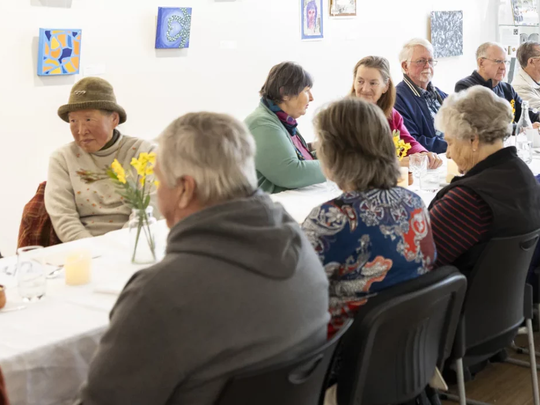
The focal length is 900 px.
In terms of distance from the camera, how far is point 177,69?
5948mm

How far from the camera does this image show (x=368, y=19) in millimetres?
7509

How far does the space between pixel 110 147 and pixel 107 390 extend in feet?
7.05

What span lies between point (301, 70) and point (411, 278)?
218cm

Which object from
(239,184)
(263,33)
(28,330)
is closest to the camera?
(239,184)

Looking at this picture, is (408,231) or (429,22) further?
(429,22)

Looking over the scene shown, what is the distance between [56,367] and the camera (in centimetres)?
217

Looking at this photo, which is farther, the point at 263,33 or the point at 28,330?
the point at 263,33

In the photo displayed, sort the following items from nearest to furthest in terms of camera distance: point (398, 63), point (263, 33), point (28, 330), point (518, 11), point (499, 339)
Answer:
1. point (28, 330)
2. point (499, 339)
3. point (263, 33)
4. point (398, 63)
5. point (518, 11)

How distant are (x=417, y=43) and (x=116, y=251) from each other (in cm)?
325

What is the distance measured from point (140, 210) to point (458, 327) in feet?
3.26

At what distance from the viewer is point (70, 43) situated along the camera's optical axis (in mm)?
5233

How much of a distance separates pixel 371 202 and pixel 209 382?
0.75m

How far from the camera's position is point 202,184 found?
188 centimetres

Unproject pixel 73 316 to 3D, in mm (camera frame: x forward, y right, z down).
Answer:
(2337, -497, 289)

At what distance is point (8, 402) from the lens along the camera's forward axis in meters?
1.83

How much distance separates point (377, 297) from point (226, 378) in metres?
0.49

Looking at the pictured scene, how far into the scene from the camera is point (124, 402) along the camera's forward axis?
1760 millimetres

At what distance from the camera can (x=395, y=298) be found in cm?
199

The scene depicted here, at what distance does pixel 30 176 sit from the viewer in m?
5.25

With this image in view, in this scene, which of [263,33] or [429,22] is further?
[429,22]

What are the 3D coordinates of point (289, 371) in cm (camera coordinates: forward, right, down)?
(171, 4, 32)

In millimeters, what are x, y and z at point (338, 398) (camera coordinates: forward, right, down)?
(2170, 165, 473)
